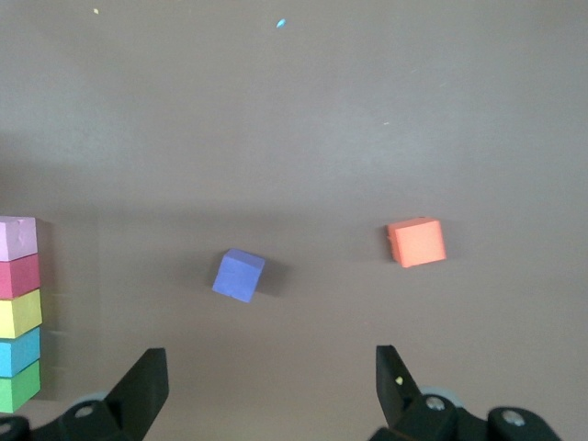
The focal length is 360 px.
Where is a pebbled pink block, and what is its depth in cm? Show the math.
Pixel: (16, 230)
Opposite edges: (18, 217), (18, 258)
Apparent size = 258 - 217 = 41 px
Actual size ~ 6.7 cm
Distance from the camera = focal length * actual size / apparent size = 360 * 6.7 / 41 = 58.8 cm
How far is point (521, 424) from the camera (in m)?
0.092
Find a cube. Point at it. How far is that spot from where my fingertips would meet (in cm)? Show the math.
Where the fingertips would meet: at (272, 351), depth ~ 16.4 cm
Cube: at (240, 271), depth ~ 53.8 cm
Ahead = object depth - fingertip depth = 53.8 - 16.4 = 37.4 cm
Right of the fingertips ~ -7.4 cm
Down from the fingertips ~ 1.5 cm
Total distance = sqrt(ahead**2 + right**2 + down**2) = sqrt(37.4**2 + (-7.4)**2 + 1.5**2) = 38.2 cm
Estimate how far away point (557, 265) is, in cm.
56.9
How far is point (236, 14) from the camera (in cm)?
53.9
